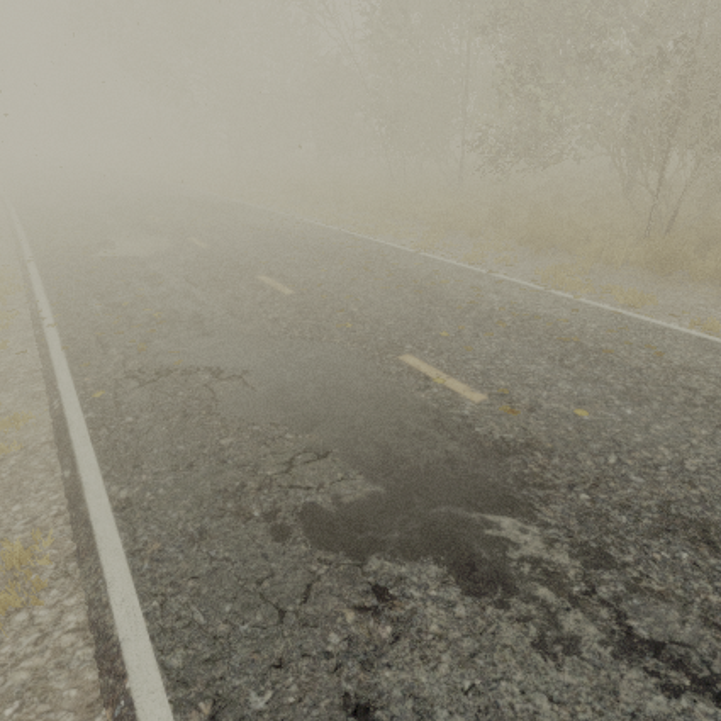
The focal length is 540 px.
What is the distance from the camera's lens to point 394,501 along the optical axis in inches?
166

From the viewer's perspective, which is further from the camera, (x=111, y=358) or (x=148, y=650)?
(x=111, y=358)

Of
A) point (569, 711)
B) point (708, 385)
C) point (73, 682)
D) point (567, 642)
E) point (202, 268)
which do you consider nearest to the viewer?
point (569, 711)

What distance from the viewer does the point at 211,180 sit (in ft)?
98.3

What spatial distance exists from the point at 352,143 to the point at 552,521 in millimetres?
27581

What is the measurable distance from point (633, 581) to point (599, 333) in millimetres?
4535

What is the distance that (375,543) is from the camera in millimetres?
3817

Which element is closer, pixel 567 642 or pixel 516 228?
pixel 567 642

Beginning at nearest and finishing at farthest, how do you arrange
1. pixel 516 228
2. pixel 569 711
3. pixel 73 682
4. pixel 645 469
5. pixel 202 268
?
1. pixel 569 711
2. pixel 73 682
3. pixel 645 469
4. pixel 202 268
5. pixel 516 228

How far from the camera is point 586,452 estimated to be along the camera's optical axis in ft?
14.9

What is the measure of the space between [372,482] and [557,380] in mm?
2620

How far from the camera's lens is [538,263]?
1137 centimetres

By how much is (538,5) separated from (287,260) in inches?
377

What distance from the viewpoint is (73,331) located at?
29.5ft

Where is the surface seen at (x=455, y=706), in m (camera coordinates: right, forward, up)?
(0.50, 2.64, -1.83)

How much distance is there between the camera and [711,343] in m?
6.68

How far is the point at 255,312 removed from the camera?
884 centimetres

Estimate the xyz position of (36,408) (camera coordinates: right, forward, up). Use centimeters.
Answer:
(-391, 686, -62)

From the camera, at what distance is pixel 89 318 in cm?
953

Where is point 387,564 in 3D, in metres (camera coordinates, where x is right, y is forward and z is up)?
(0.19, 3.62, -1.42)

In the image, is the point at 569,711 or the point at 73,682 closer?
the point at 569,711
